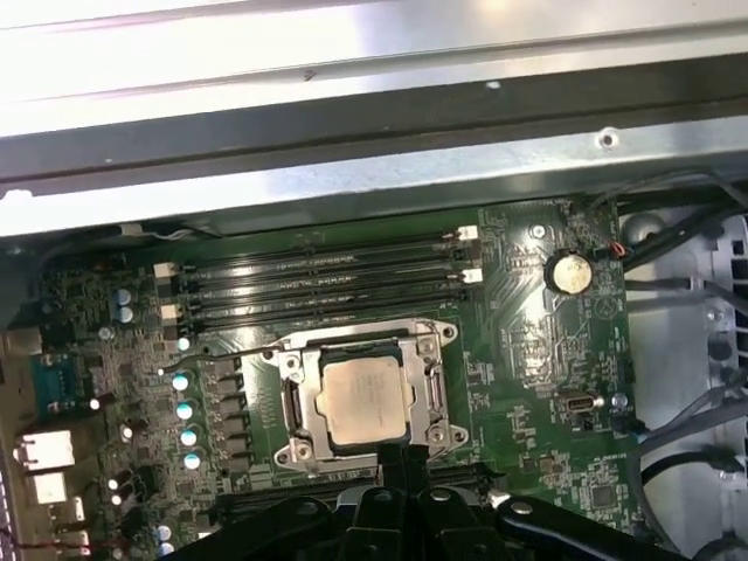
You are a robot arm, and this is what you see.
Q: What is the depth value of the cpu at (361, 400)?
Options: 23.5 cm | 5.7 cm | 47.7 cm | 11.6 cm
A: 23.5 cm
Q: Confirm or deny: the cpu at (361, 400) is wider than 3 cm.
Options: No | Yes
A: Yes
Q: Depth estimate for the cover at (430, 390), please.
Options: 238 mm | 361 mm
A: 238 mm
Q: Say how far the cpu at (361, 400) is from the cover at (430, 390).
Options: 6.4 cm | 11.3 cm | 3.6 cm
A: 3.6 cm
